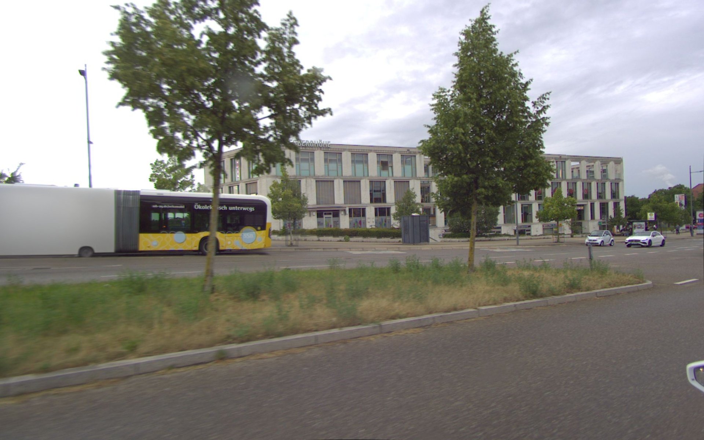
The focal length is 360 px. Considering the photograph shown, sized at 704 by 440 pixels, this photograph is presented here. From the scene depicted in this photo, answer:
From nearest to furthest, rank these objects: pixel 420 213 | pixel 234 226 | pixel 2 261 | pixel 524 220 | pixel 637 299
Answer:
1. pixel 637 299
2. pixel 2 261
3. pixel 234 226
4. pixel 420 213
5. pixel 524 220

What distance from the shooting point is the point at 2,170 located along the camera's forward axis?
31141mm

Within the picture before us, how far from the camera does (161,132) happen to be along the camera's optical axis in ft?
21.4

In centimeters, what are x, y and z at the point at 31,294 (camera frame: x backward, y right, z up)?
(-669, -599, -128)

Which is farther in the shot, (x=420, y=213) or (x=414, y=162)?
(x=414, y=162)

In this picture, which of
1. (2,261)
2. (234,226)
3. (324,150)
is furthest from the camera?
(324,150)

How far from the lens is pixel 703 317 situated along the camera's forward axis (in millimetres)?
5783

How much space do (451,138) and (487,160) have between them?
1148mm

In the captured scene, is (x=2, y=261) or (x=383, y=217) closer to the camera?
(x=2, y=261)

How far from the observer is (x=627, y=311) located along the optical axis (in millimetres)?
6223

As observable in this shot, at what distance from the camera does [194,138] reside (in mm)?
7073

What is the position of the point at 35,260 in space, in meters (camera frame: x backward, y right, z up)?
(-15.70, -13.87, -1.57)

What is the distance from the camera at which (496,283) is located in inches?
310

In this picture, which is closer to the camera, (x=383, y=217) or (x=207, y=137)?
(x=207, y=137)

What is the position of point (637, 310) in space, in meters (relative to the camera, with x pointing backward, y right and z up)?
(-6.29, 4.94, -1.47)

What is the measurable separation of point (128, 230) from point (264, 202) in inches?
273

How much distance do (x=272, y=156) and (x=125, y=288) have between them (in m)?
3.61

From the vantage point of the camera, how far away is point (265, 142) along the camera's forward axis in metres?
6.51

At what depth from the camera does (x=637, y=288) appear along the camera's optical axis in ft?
27.2

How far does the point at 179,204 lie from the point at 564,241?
34.9 metres

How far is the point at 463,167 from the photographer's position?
33.3ft

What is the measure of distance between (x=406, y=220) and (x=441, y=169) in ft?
79.5

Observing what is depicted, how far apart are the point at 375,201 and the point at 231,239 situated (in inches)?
1445
